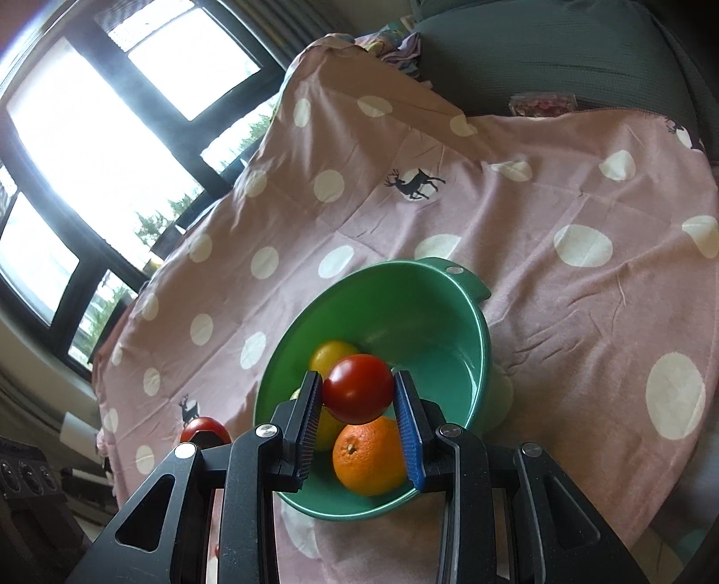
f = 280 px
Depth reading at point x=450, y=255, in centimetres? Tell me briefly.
30.1 centimeters from the camera.
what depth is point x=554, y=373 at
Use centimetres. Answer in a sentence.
It's roughly 16.7 centimeters from the lens.
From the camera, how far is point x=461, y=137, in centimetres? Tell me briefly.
42.2 centimeters from the camera.
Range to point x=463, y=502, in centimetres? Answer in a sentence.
Its depth is about 5.1 centimeters.
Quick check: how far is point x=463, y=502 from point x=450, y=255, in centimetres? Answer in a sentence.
They're about 28.4 centimeters apart.
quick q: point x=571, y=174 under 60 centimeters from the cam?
yes
